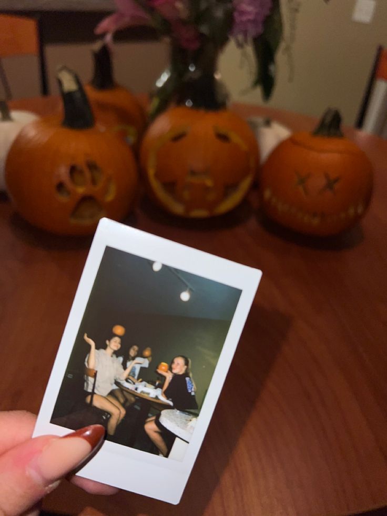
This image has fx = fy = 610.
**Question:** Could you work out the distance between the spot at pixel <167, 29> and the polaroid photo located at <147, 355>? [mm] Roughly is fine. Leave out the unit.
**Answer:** 165

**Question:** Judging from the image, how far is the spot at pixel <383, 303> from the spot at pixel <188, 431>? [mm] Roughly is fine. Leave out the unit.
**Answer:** 112

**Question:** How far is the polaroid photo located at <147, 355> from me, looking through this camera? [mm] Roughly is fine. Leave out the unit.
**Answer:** 205

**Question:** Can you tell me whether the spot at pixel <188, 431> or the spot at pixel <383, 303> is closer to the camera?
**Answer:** spot at pixel <188, 431>

